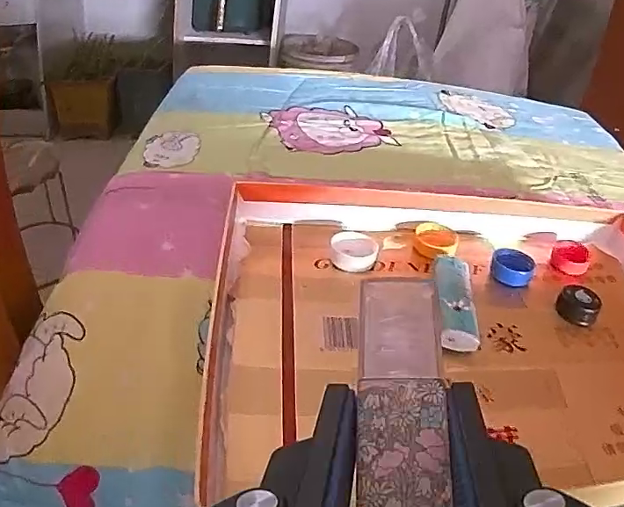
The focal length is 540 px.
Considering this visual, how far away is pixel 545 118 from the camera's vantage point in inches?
24.24

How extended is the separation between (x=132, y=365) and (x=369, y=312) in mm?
182

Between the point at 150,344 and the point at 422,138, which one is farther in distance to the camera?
the point at 422,138

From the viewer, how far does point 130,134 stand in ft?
6.046

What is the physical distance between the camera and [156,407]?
0.824 feet

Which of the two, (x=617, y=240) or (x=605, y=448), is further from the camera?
(x=617, y=240)

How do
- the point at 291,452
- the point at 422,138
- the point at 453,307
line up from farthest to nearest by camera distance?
the point at 422,138
the point at 453,307
the point at 291,452

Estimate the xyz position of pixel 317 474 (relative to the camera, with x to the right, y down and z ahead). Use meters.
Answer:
(0.000, 0.038, 0.088)

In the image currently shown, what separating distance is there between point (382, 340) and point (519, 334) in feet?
0.675

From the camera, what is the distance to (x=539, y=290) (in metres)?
0.335

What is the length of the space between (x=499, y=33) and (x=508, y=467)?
150.6 cm

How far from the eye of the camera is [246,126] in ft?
1.669

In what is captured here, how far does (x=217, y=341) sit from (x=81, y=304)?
0.096 meters

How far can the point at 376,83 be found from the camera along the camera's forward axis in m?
0.633

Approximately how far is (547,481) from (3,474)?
0.853 feet

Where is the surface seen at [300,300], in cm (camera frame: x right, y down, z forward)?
(-0.7, 2.7, 30.7)

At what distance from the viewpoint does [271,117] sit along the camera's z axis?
1.743 feet

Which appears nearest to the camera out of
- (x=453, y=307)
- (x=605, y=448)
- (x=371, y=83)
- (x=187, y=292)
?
(x=605, y=448)

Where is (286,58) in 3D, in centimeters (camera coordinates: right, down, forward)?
(-10.3, -67.8, 180.7)

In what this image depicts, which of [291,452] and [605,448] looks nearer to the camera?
[291,452]

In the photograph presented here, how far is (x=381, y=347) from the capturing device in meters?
0.122

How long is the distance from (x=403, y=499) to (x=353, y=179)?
14.24 inches

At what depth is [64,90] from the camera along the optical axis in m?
1.717
